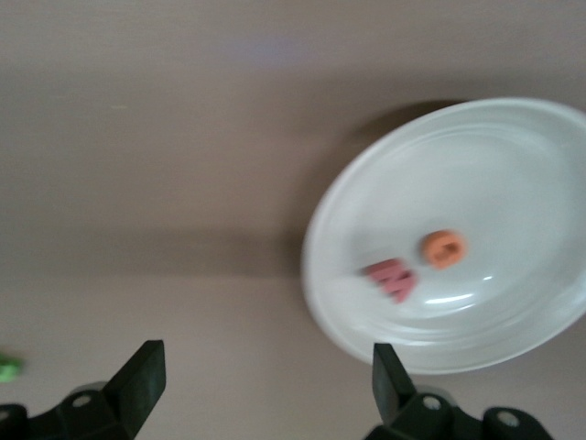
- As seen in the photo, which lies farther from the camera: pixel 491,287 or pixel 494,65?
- pixel 491,287
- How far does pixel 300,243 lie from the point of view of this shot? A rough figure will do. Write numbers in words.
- two hundred forty-three millimetres
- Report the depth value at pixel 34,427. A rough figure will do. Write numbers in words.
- one hundred one millimetres
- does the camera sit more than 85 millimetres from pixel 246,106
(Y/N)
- Y
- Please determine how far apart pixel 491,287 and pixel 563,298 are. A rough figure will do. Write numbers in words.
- forty-six millimetres
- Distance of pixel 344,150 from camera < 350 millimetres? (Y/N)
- Y
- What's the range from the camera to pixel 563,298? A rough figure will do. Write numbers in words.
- two hundred forty-five millimetres
